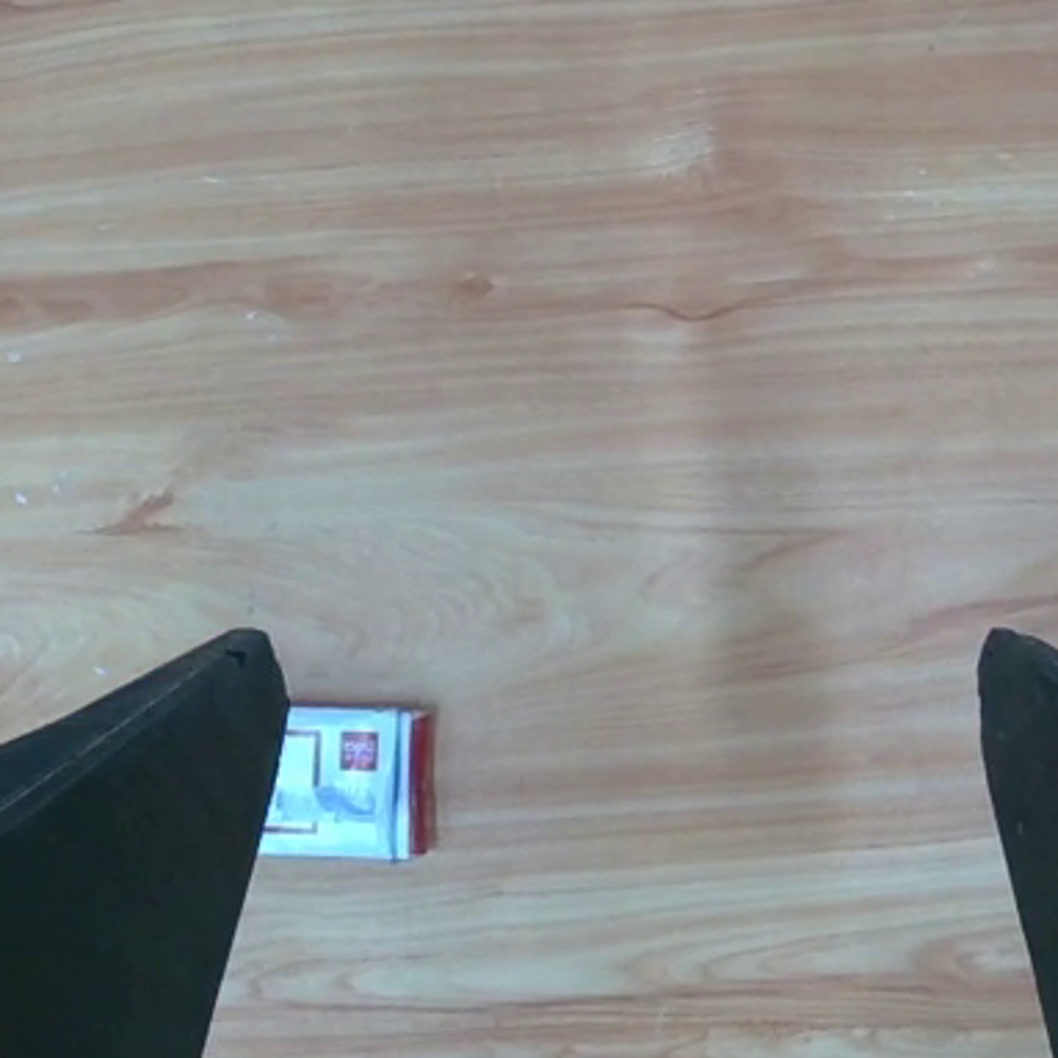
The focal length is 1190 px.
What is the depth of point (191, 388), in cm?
32.8
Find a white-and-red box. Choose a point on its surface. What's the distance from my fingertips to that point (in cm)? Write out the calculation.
Where the fingertips would meet: at (581, 673), depth ~ 14.9 cm
White-and-red box: at (352, 810), depth ~ 30.6 cm
Ahead = object depth - fingertip depth = 30.6 - 14.9 = 15.7 cm
Right of the fingertips ~ -6.6 cm
Down from the fingertips ~ 5.5 cm
Straight-line distance = sqrt(ahead**2 + right**2 + down**2) = sqrt(15.7**2 + (-6.6)**2 + 5.5**2) = 17.9 cm
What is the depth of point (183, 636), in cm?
32.4
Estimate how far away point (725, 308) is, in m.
0.32
